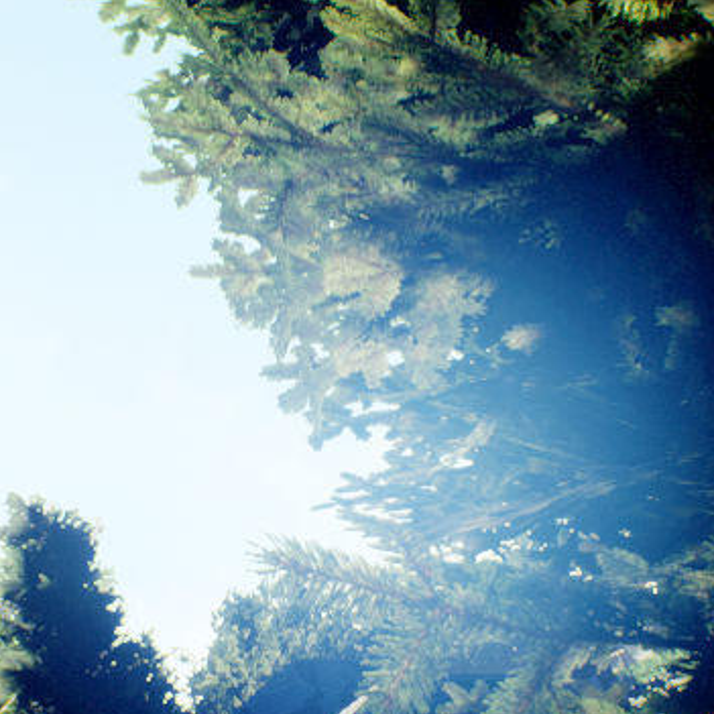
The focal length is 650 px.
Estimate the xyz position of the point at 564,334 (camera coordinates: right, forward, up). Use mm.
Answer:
(980, 3288, 86)

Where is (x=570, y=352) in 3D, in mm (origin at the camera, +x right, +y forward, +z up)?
(1011, 3282, -1)

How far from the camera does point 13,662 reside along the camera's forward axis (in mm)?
17151

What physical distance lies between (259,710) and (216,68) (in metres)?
32.1

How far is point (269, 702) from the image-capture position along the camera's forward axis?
96.4 ft

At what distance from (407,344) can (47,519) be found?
19784 mm

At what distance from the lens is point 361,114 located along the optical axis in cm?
298

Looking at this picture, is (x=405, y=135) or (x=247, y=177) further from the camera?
(x=247, y=177)

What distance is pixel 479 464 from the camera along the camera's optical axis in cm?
397

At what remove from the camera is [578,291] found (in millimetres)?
3314

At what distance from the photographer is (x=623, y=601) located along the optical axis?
6.45 ft

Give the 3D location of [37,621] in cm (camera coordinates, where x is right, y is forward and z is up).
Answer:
(-942, 1749, -777)

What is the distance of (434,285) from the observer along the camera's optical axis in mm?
3268

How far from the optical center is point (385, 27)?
101 inches

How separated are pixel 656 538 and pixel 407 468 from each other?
8.13 ft

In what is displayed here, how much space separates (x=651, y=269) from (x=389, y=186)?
49.5 inches

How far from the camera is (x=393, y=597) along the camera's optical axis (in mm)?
1563

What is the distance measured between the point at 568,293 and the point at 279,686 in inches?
1251

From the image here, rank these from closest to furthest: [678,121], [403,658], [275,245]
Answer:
[403,658], [678,121], [275,245]

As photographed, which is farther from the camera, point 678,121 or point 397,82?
point 678,121

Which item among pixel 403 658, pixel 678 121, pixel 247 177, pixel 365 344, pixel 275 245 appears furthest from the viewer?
pixel 247 177

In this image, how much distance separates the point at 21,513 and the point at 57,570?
99.5 inches

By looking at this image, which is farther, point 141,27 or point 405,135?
point 141,27
